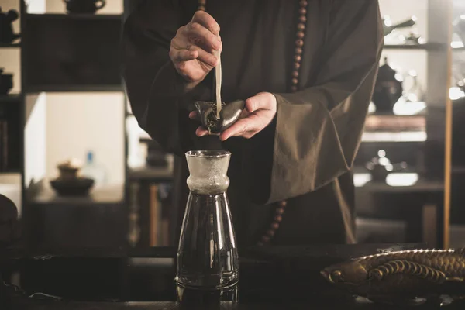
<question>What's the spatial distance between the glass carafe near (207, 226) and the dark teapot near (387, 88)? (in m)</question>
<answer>1.16 m</answer>
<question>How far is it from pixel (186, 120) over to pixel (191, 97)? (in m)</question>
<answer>0.06 m</answer>
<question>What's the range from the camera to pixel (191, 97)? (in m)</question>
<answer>2.05 m</answer>
